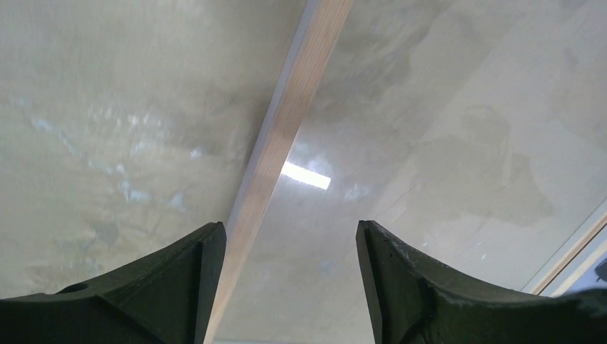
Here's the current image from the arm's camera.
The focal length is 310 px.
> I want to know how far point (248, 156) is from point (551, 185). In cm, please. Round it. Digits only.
25
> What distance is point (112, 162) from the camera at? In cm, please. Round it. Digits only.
17
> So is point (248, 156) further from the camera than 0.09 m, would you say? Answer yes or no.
Yes
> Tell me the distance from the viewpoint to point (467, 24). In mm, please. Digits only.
172
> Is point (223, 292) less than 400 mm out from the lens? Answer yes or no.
Yes
